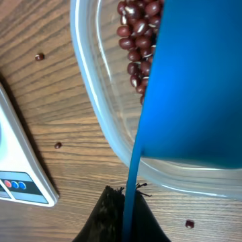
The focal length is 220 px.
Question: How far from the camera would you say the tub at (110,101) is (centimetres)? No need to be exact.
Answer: Around 10 cm.

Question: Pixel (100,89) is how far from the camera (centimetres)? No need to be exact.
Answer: Around 10 cm.

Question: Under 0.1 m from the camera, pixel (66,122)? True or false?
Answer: false

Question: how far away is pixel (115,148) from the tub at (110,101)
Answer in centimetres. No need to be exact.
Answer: That's roughly 2 cm.

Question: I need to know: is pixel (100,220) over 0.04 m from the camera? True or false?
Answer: true

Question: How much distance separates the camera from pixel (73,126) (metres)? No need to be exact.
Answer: It's about 0.22 m away.

